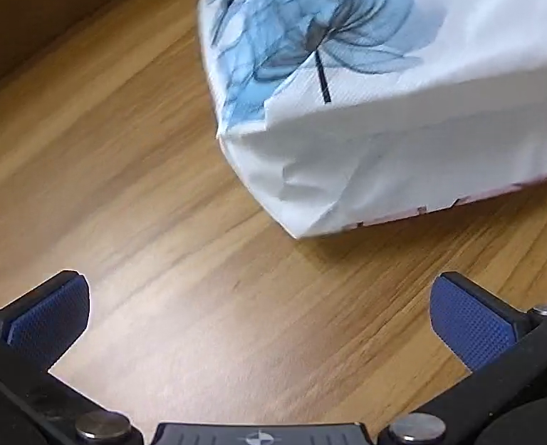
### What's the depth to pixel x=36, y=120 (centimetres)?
38.4cm

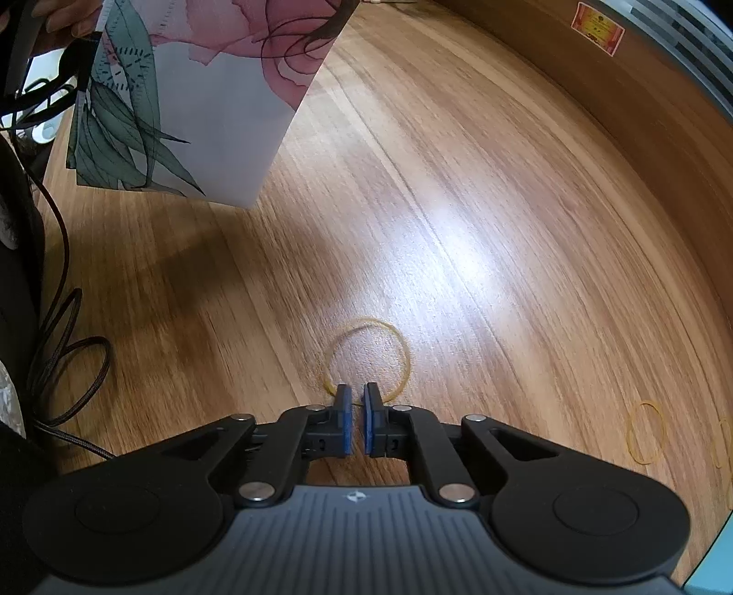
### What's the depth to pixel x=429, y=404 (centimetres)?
14.4cm

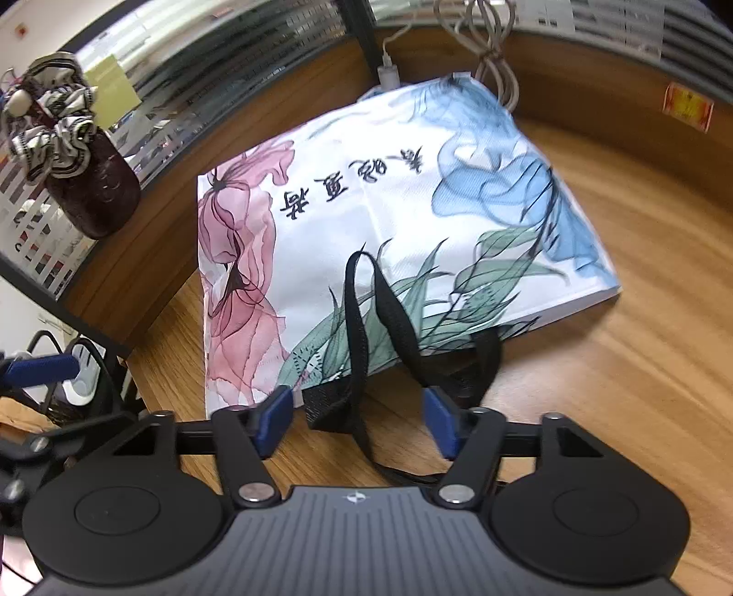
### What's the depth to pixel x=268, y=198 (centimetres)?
24.6cm

